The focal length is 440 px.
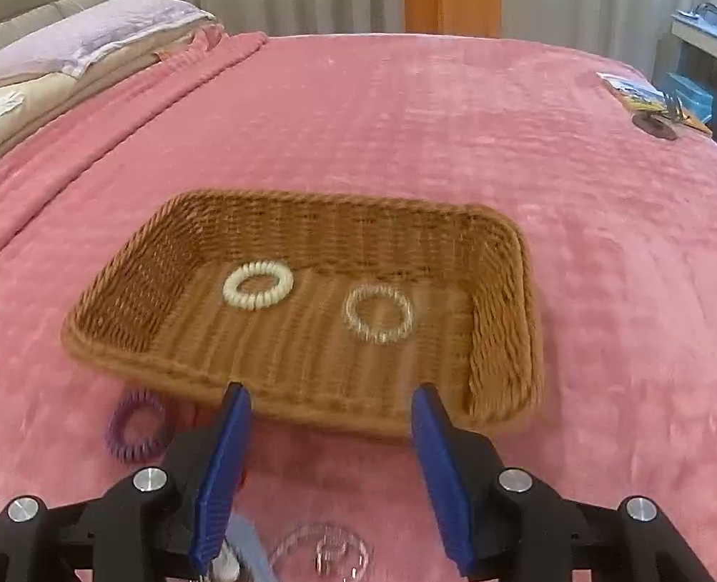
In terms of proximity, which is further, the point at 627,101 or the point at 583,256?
the point at 627,101

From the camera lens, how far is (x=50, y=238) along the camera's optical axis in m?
0.431

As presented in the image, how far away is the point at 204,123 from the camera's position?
0.650 metres

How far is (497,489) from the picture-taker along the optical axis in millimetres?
76

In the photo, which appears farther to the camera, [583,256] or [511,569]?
[583,256]

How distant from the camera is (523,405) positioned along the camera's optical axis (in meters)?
0.190

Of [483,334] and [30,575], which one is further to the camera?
[483,334]

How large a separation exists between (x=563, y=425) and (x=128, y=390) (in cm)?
29.0

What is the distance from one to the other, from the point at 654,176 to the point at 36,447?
0.717 m

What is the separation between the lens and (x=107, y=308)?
0.877 feet

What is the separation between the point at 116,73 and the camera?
837mm

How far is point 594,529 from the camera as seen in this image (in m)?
0.064

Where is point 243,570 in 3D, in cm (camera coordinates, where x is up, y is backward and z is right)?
(-14.3, -18.6, -5.7)

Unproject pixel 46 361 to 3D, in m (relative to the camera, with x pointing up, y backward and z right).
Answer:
(-0.059, -0.294, -0.255)

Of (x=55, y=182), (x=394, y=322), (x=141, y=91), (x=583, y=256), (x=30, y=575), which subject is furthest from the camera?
(x=141, y=91)

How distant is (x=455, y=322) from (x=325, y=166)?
27.9 cm

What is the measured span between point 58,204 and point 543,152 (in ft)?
2.131

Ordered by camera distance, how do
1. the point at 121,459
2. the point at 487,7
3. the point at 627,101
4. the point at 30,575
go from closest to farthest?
the point at 30,575, the point at 121,459, the point at 627,101, the point at 487,7

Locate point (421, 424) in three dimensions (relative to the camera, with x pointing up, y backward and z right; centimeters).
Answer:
(-3.5, -11.1, 1.7)

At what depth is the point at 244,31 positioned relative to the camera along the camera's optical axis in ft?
5.779

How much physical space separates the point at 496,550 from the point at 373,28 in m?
1.993

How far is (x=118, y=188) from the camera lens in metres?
0.505

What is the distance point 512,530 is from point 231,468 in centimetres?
6.1
